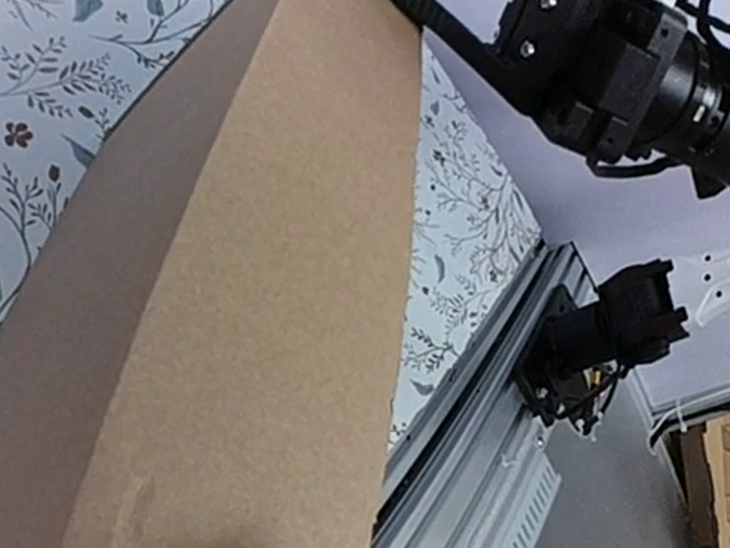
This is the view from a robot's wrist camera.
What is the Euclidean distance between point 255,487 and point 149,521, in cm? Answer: They're about 2 centimetres apart.
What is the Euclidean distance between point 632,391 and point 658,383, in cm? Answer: They're about 6 centimetres apart.
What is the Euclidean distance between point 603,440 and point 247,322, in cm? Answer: They're about 65 centimetres apart.
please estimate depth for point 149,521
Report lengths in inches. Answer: Close to 3 inches.
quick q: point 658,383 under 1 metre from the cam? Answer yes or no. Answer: Yes
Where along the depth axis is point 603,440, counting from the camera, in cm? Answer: It's 66 centimetres away.
